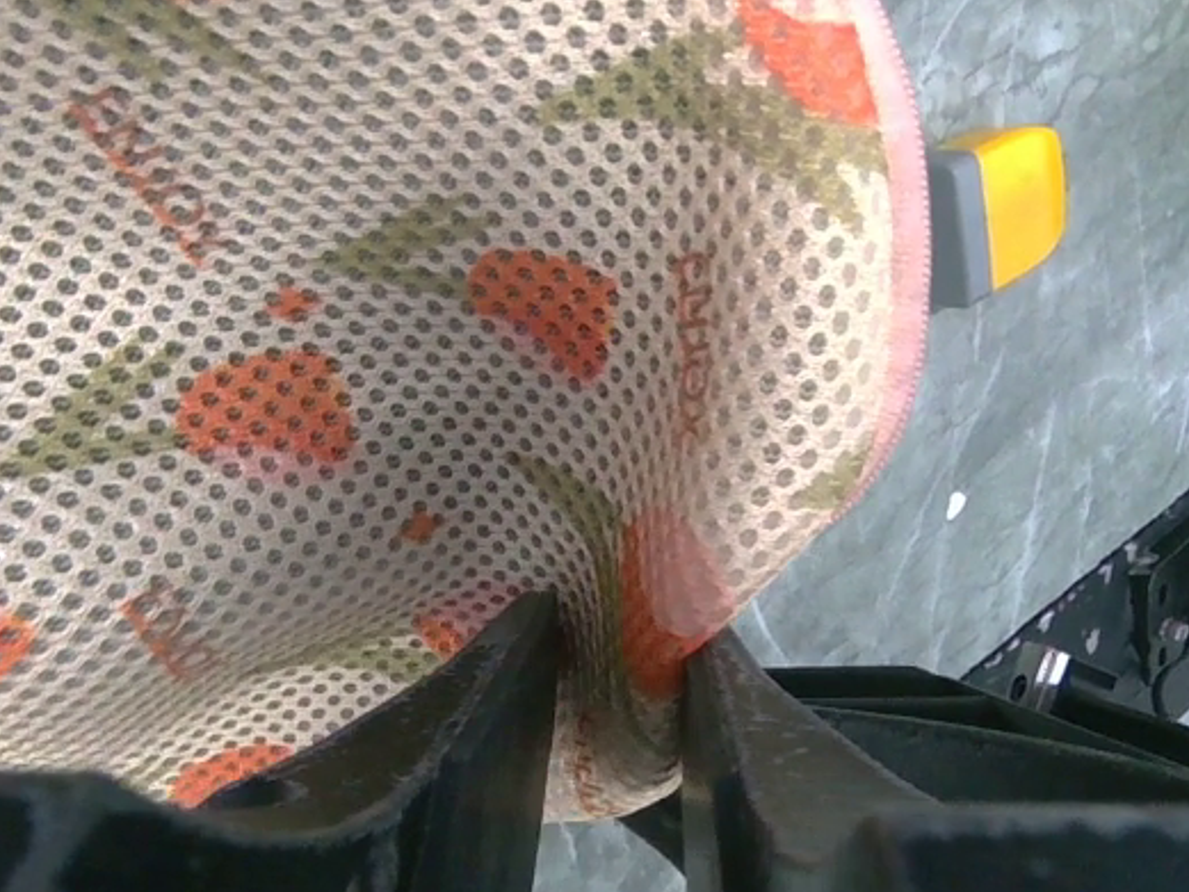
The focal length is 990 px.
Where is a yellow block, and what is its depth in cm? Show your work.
Position in the image: (998, 208)
Endpoints: (997, 131), (1000, 291)
Size in the image = √((1000 − 997)² + (291 − 131)²) = 160 px
Actual size ≈ 4.5 cm
Distance = focal length × actual size ÷ size in the image = 990 × 4.5 ÷ 160 = 27.8 cm
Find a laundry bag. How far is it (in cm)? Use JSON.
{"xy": [263, 306], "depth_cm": 12.4}
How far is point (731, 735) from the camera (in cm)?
9.0
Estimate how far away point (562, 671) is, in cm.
14.6
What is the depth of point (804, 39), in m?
0.10
